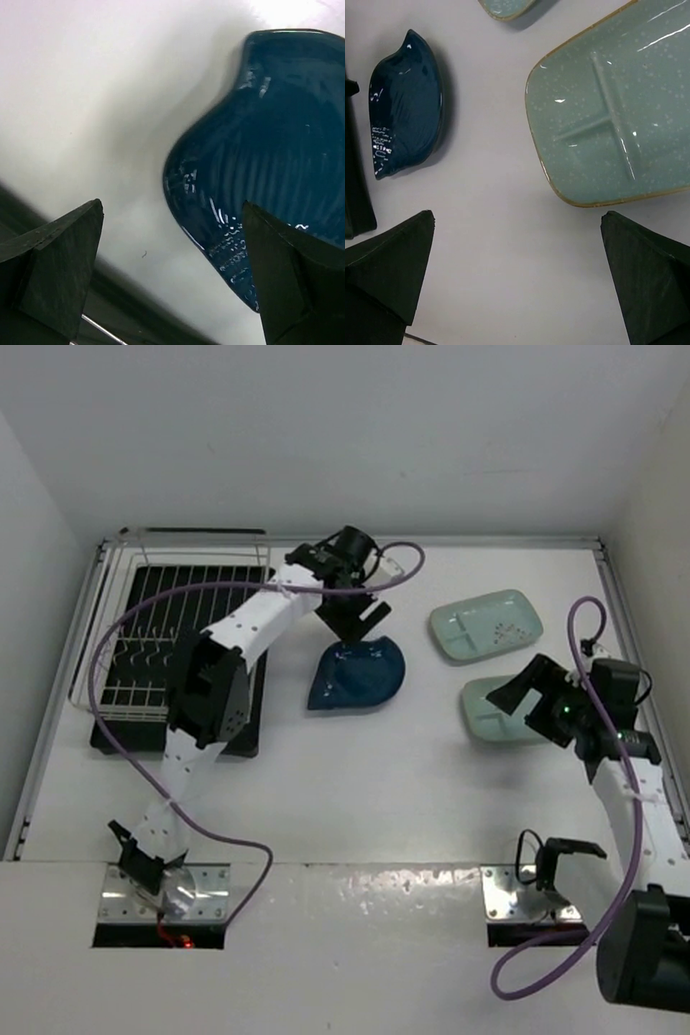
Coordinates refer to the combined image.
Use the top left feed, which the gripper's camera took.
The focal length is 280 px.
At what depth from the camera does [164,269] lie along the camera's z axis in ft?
0.912

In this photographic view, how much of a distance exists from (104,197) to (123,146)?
5.4 cm

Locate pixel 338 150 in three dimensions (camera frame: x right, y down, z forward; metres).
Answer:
(0.110, -0.015, 0.181)

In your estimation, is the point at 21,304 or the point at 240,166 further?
the point at 240,166

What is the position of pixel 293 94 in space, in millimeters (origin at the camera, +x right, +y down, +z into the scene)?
(74, -48, 169)

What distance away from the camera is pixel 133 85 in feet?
0.675

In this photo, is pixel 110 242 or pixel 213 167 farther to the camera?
pixel 110 242

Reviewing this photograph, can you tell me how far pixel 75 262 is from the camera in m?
0.114

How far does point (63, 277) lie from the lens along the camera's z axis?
0.338 feet

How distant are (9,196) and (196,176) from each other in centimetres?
18.6

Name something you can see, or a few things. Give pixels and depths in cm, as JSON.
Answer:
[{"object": "blue plate", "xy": [304, 137], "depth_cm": 18.2}]

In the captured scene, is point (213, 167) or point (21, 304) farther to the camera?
point (213, 167)

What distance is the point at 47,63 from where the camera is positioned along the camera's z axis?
0.212 meters

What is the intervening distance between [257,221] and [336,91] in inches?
4.13

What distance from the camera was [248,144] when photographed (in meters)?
0.191

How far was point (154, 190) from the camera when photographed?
0.241m

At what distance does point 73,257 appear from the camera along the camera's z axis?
0.367 ft

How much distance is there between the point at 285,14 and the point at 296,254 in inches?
6.06
